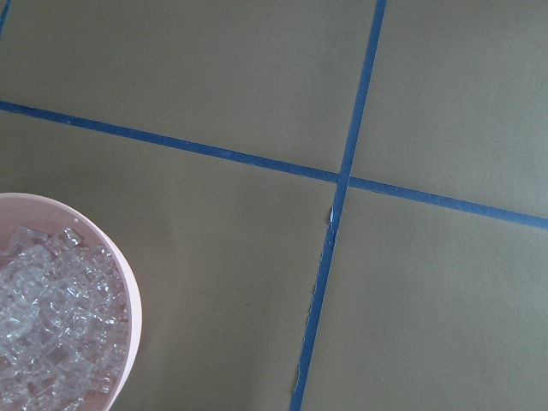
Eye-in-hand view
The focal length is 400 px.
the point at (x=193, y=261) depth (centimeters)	38.2
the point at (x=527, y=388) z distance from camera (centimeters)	35.4
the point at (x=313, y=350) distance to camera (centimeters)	36.4
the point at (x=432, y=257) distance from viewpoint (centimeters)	37.7
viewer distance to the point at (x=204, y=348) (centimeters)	36.7
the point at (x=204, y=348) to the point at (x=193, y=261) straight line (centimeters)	8.1
